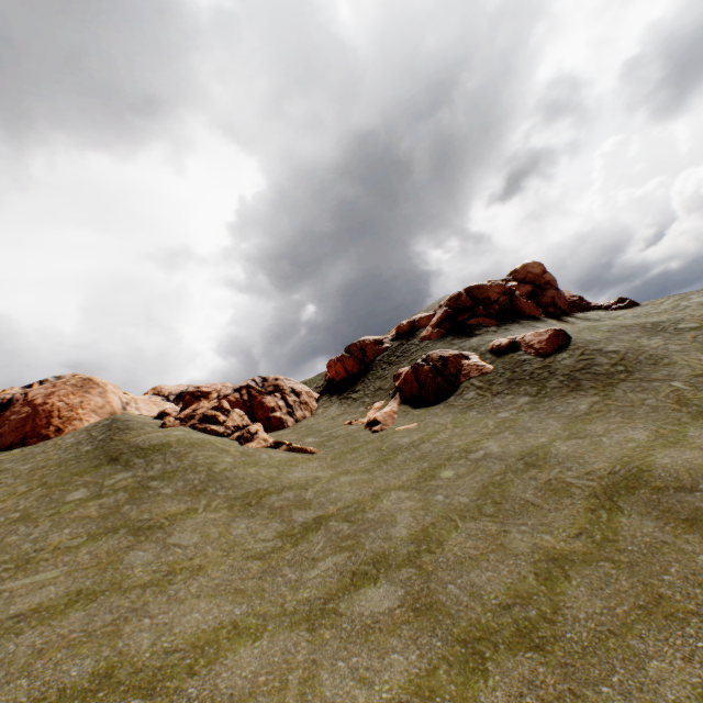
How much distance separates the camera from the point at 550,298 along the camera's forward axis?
39.9 m

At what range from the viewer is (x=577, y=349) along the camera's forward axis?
70.0ft

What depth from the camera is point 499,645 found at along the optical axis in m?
6.73

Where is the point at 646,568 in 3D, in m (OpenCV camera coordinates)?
(6.36, 4.68, 7.58)

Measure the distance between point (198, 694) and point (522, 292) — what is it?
1692 inches

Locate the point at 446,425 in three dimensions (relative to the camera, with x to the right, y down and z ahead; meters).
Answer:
(5.43, 4.24, 20.08)

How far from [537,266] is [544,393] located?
27.2 m

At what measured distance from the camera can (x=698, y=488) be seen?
905 cm

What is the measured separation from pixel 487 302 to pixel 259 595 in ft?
103

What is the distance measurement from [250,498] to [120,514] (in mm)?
4671

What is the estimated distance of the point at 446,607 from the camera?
7.79 m

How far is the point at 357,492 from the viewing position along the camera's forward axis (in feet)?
45.8

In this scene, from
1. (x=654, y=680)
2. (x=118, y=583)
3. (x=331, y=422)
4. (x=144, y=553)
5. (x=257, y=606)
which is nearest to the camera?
(x=654, y=680)

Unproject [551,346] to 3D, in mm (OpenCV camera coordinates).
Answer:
(12859, -317, 22547)

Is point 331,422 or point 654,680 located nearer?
point 654,680

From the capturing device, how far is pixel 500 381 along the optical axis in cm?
2238

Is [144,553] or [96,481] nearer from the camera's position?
[144,553]

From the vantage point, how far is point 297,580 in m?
9.38

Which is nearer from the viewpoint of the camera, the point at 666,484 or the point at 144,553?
the point at 666,484

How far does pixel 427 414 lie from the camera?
74.2 ft

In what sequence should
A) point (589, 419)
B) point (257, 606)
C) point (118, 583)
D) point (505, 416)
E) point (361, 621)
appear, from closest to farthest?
point (361, 621) < point (257, 606) < point (118, 583) < point (589, 419) < point (505, 416)

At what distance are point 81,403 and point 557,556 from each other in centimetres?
3268

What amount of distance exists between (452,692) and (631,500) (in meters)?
7.08
